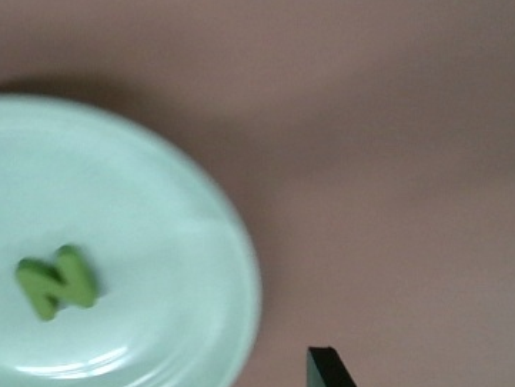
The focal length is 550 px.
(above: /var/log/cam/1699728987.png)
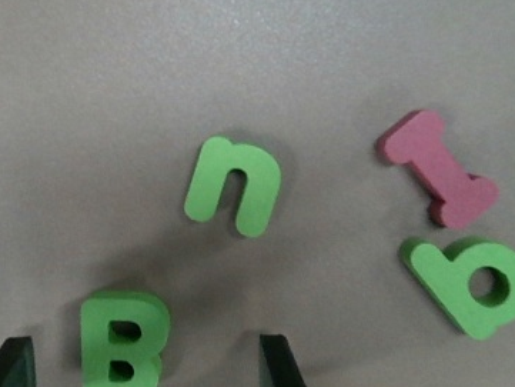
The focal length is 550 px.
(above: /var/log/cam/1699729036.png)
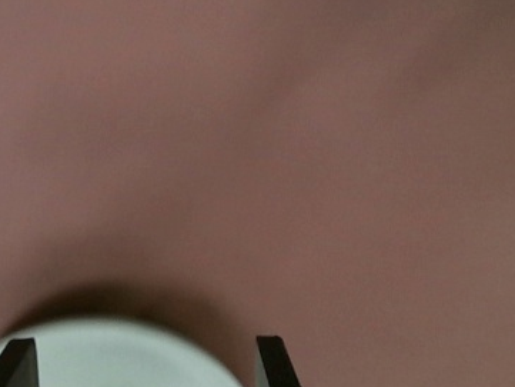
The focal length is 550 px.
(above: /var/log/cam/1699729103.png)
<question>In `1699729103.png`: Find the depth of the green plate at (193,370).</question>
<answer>32.7 cm</answer>
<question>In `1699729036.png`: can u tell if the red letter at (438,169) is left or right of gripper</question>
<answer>Right</answer>
